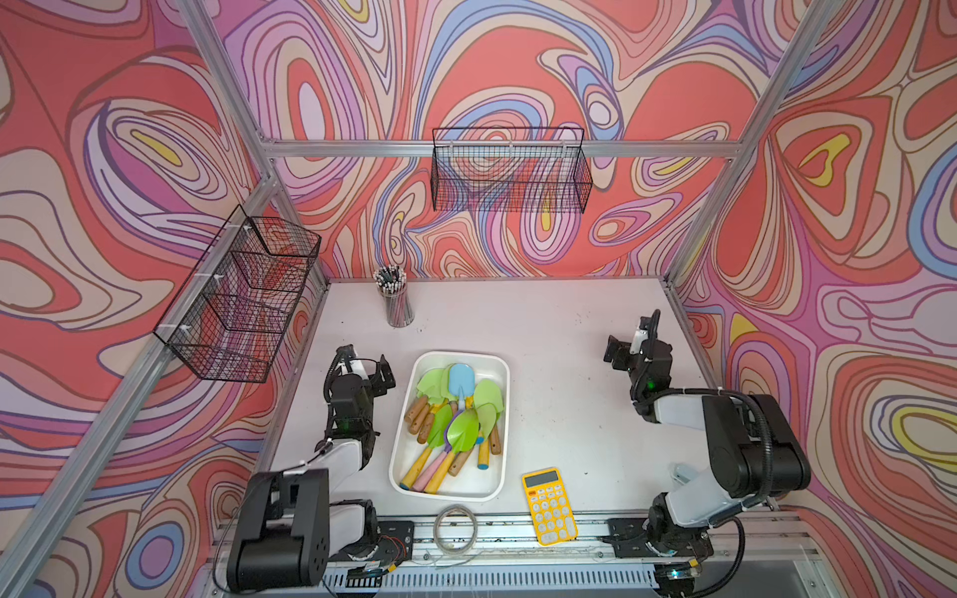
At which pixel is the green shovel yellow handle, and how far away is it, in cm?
(462, 433), 85.0 cm
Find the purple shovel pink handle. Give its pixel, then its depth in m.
(421, 483), 0.800 m
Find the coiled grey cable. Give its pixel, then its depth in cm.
(438, 515), 76.5 cm
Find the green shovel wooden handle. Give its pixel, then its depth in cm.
(433, 387), 94.6 cm
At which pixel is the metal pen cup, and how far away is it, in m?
(391, 280), 0.973 m
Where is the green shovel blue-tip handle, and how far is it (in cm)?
(487, 418), 90.0 cm
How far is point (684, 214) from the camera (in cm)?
108.7
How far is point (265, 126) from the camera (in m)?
0.875
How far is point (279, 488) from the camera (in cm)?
47.1
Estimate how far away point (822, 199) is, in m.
0.716
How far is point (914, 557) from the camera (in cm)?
56.9
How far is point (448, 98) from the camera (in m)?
0.849
